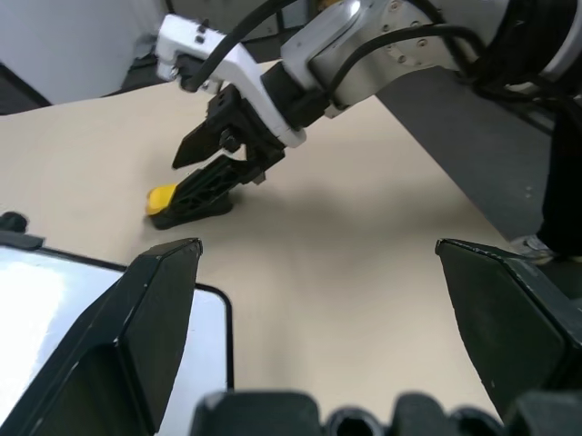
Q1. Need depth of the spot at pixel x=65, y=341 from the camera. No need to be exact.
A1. 60 millimeters

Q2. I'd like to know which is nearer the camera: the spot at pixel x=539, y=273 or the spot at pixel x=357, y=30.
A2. The spot at pixel x=539, y=273

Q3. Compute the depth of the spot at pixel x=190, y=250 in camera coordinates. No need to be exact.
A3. 95 millimeters

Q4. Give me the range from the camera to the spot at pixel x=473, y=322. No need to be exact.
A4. 85 millimeters

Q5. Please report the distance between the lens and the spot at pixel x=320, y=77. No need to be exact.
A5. 225 millimeters

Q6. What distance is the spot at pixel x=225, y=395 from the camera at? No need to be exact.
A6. 51 millimeters

